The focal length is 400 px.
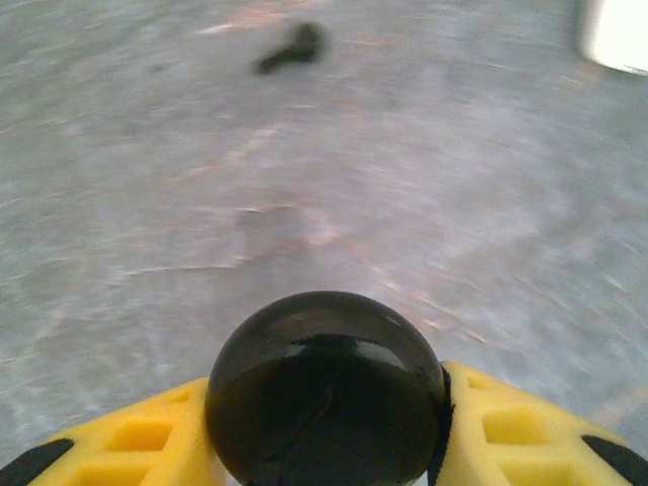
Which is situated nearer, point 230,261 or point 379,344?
point 379,344

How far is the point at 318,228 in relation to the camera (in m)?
0.182

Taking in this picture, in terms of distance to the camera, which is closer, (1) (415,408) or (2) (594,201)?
(1) (415,408)

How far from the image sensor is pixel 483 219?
0.191 m

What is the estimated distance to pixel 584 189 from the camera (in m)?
0.197

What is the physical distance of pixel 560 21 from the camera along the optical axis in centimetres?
19.1

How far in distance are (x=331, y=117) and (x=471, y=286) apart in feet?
0.340

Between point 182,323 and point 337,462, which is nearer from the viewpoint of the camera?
point 337,462

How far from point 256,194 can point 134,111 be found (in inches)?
2.47

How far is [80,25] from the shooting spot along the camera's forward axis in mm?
165

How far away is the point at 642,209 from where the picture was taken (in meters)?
0.201

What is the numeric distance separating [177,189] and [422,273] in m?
0.118

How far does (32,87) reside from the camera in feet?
0.540

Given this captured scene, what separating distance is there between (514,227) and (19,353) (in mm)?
232

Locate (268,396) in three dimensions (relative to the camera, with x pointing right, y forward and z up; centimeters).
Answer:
(-0.9, 7.0, -2.7)

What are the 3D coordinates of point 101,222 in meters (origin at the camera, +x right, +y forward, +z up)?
(-0.094, 0.171, 0.009)

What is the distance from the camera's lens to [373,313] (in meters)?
0.076

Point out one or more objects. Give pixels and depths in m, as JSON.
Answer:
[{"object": "black earbud", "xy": [292, 47], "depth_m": 0.174}, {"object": "black charging case", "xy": [325, 354], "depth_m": 0.068}]
